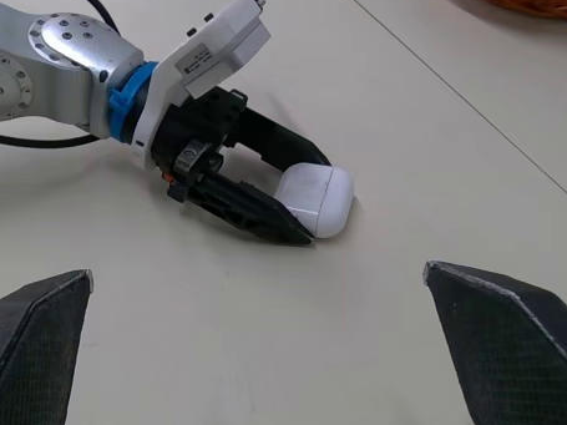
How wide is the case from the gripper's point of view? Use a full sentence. The span of the case from edge to edge is 5.2 cm.
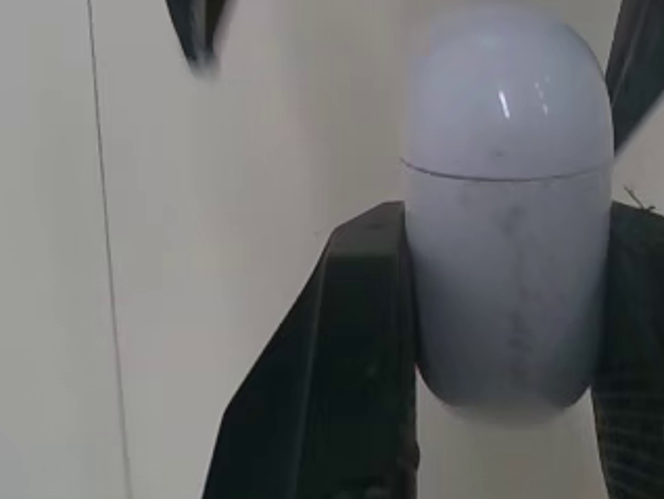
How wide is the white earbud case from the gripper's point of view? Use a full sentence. The span of the white earbud case from edge to edge is 2.0 cm.
